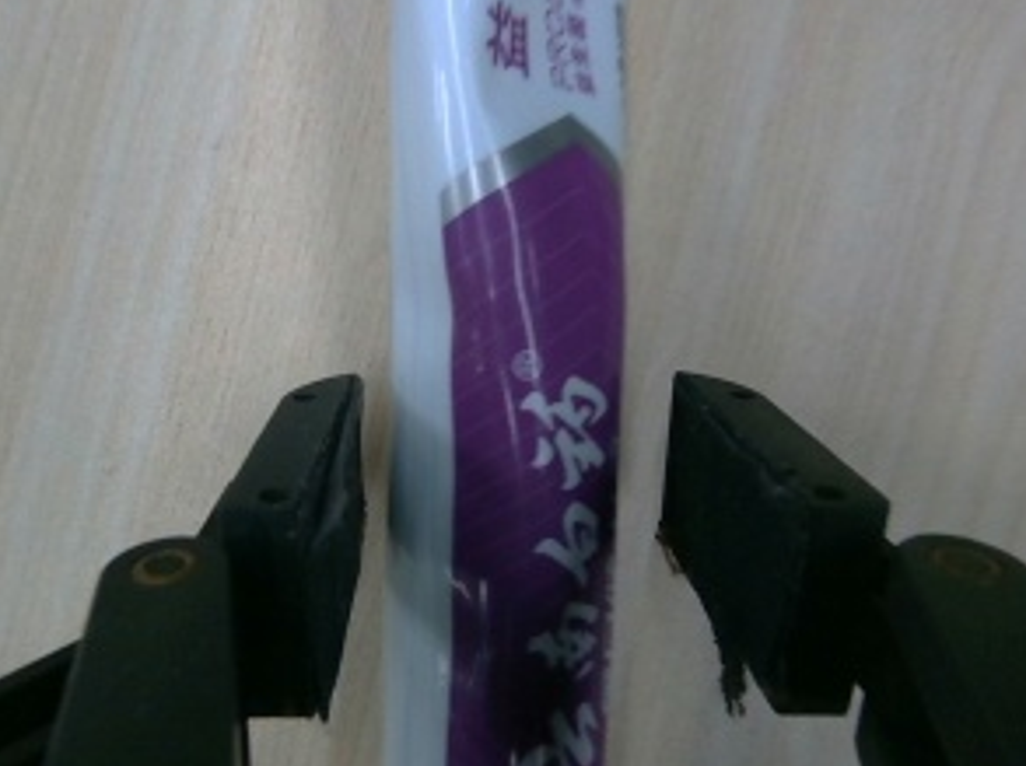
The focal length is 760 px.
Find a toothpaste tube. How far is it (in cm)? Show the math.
Location: (509, 120)
Edges: (393, 376), (617, 379)
Size in the image = sqrt((617 - 393)^2 + (379 - 376)^2) = 224 px
True size ≈ 2.6 cm
Distance = focal length * true size / size in the image = 760 * 2.6 / 224 = 8.8 cm
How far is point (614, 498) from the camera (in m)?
0.09
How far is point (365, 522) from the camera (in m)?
0.10
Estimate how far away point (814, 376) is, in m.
0.12
